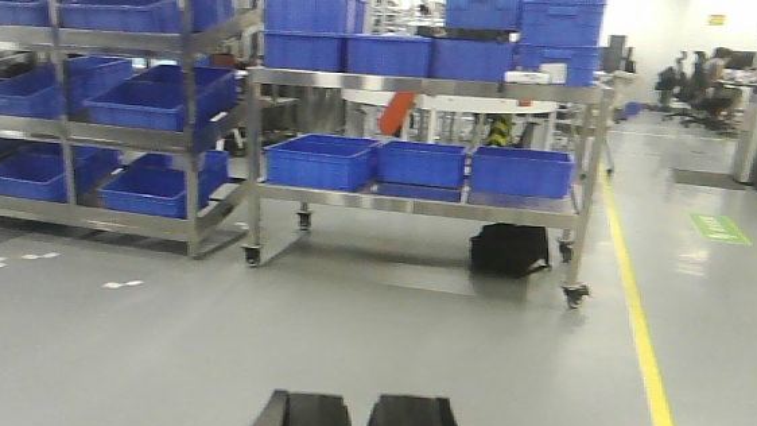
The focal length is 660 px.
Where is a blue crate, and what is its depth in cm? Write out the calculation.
Location: (509, 171)
Edges: (472, 168), (572, 176)
Size in pixels = sqrt((572 - 472)^2 + (176 - 168)^2) = 100 px
Actual size: about 41.4 cm
Depth = focal length * actual size / size in pixels = 660 * 41.4 / 100 = 273.2 cm
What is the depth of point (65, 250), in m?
3.060
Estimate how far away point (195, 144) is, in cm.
289.5
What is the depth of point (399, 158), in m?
3.018
